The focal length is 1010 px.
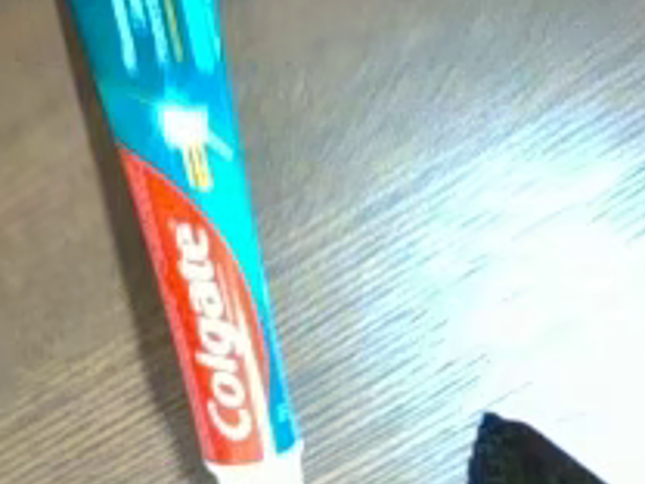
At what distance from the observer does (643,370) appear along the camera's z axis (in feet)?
0.872

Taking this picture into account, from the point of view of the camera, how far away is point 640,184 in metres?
0.252

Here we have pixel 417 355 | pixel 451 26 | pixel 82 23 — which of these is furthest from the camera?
pixel 417 355

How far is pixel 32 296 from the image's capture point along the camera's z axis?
0.223 metres

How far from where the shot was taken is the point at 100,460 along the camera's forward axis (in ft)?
0.782

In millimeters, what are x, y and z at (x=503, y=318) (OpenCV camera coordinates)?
(39, 17, 253)

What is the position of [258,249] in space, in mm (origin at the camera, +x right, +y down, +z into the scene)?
(-15, 2, 234)

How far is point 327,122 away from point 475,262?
0.048 m

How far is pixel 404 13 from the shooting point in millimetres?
227

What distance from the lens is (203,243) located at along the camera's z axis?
0.688 ft

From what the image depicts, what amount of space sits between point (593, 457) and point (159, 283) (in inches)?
4.45

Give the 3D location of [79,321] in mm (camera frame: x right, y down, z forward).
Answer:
(-55, 19, 228)

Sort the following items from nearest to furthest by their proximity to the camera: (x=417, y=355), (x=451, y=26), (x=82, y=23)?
(x=82, y=23) → (x=451, y=26) → (x=417, y=355)

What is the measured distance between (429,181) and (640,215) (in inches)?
1.95

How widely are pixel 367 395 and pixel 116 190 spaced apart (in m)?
0.077

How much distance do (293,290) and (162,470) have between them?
53mm

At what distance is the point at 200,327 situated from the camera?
0.215 meters

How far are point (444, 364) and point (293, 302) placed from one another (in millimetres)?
39

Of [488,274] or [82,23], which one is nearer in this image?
[82,23]

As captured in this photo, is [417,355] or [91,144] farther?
[417,355]

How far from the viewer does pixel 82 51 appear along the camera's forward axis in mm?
211

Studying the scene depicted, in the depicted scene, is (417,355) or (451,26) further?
(417,355)

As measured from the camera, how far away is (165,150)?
0.672ft
